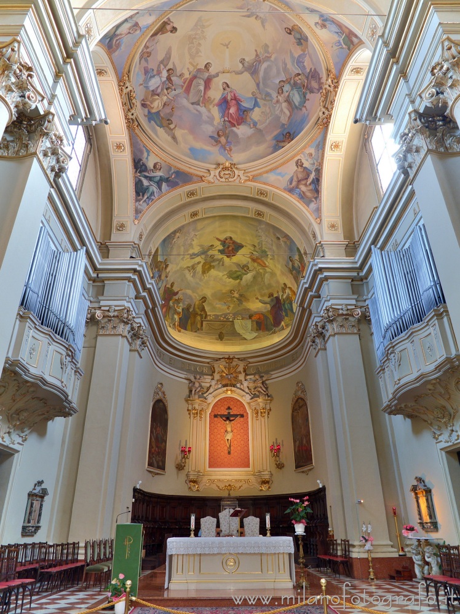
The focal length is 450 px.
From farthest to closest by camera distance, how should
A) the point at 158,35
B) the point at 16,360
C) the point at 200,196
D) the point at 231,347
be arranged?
the point at 231,347
the point at 200,196
the point at 158,35
the point at 16,360

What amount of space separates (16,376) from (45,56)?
5.70 metres

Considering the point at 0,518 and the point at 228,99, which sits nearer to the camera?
the point at 0,518

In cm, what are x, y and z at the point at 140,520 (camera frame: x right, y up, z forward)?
(-297, -710, 1484)

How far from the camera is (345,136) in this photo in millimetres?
15219

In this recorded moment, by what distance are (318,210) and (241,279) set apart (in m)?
5.91

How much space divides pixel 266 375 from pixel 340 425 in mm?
7773

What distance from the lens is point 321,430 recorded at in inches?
617

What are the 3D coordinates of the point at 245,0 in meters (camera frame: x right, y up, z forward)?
(0.47, 9.24, 13.44)

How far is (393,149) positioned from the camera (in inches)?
504

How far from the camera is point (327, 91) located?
14531 mm

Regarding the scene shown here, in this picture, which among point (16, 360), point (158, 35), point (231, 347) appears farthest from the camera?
point (231, 347)

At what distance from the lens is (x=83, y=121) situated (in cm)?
891

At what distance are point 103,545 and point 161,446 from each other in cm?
674

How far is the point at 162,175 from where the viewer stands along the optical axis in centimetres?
1667

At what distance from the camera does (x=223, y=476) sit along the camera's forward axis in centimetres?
1891

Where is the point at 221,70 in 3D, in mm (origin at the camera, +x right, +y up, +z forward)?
(-304, 8057, 15219)

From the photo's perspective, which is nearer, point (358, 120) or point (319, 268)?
point (358, 120)

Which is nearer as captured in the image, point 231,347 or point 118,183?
point 118,183

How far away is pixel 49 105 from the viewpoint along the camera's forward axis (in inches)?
306

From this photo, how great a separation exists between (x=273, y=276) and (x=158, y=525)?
11264 millimetres

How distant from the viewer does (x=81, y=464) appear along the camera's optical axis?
40.0 ft

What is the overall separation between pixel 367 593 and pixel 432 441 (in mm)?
3458
